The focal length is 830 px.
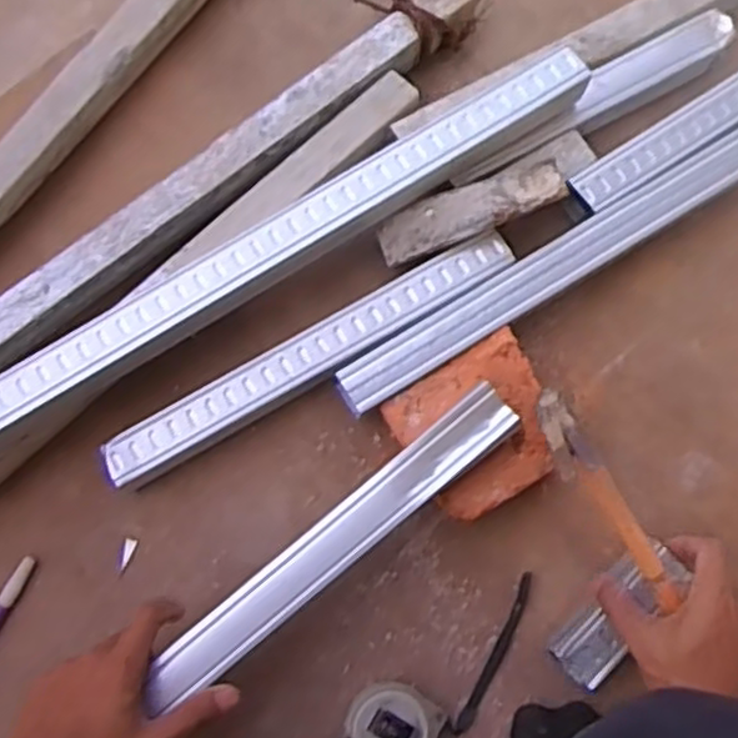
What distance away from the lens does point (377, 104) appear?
668 millimetres

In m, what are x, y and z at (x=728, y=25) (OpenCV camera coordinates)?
(0.300, -0.287, 0.701)

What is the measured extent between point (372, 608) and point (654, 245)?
1.220 feet

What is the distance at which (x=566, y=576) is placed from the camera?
2.060ft

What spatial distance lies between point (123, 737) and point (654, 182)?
1.792ft

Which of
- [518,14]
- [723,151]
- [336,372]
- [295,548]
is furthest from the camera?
[518,14]

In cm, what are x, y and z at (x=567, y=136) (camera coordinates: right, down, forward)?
(16.1, -18.8, 67.9)

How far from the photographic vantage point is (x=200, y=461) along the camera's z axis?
0.631m

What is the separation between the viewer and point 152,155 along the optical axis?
70.3cm

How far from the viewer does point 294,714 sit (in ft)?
1.960

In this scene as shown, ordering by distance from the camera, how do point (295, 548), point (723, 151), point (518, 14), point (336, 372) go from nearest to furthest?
point (295, 548) < point (336, 372) < point (723, 151) < point (518, 14)

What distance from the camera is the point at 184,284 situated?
0.587 metres

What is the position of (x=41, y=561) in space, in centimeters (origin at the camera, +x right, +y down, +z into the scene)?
(-24.0, 14.1, 60.8)

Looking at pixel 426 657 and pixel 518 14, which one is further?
pixel 518 14

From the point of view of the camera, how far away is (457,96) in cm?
67.6

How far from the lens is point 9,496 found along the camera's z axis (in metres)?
0.615

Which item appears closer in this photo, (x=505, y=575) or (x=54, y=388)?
(x=54, y=388)

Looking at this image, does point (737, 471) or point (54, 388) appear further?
point (737, 471)

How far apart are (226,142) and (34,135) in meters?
0.149

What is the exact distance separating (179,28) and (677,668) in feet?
2.011

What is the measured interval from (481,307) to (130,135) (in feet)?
1.070

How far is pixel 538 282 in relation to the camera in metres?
0.639

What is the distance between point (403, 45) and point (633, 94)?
0.194 meters
